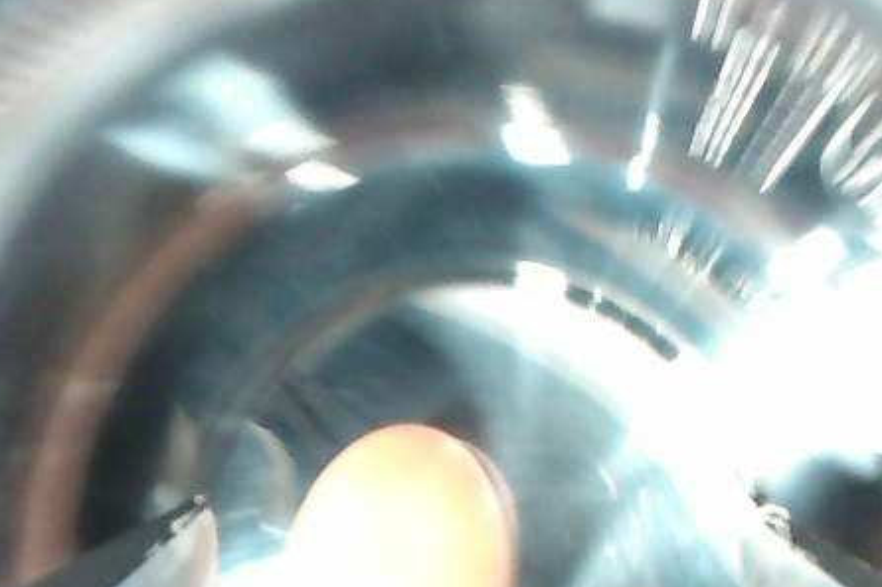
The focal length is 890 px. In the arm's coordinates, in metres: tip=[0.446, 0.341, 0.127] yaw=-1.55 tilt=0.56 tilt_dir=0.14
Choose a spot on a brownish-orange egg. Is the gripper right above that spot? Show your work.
Brownish-orange egg: at (402, 532)
Spot straight below the gripper: (510, 521)
Gap right in the picture ≈ -0.027 m
Gap up in the picture ≈ -0.003 m
Picture right, in the arm's axes = (cos(yaw), sin(yaw)) = (cos(-1.55), sin(-1.55)) = (0.021, -1.000)
Picture up, in the arm's axes = (-sin(yaw), cos(yaw)) = (1.000, 0.021)
Move = gap right · picture right + gap up · picture up = -0.027 · (0.021, -1.000) + (-0.003) · (1.000, 0.021) = (-0.004, 0.027) m
Target = tip + move = (0.446, 0.341) + (-0.004, 0.027) = (0.442, 0.368) m
Length of the move = √((-0.004)² + 0.027²) = 0.027 m
Lined up (within 0.02 m)? 0.027 ≥ 0.02, so no
